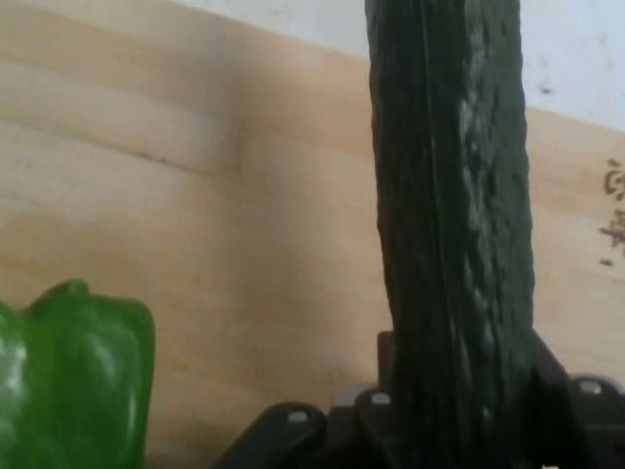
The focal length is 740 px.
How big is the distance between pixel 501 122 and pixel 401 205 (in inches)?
1.01

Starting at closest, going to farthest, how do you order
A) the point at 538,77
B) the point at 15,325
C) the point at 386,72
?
the point at 386,72 < the point at 15,325 < the point at 538,77

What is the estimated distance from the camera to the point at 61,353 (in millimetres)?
175

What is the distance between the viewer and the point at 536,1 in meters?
0.346

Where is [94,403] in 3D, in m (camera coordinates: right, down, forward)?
(-0.050, 0.039, 0.171)

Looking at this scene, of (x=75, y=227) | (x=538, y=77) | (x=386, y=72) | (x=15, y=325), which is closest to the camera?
(x=386, y=72)

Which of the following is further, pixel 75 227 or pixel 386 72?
pixel 75 227

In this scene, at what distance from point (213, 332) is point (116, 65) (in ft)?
0.347

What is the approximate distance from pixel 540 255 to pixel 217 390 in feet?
0.441

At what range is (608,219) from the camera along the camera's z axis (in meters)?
0.297

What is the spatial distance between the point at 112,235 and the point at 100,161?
0.028 metres

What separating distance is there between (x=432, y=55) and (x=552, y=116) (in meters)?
0.178

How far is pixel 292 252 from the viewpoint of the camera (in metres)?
0.262

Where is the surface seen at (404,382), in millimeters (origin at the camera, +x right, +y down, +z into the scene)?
(18, 30, 146)

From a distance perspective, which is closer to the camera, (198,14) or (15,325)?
(15,325)

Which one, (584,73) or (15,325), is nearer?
(15,325)

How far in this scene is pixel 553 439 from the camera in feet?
0.462

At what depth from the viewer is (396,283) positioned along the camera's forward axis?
15.0cm

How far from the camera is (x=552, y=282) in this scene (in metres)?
0.283

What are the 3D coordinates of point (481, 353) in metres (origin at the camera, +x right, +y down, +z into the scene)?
(0.032, 0.023, 0.141)

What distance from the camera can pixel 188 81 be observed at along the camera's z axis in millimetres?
277

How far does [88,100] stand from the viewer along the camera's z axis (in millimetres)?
266
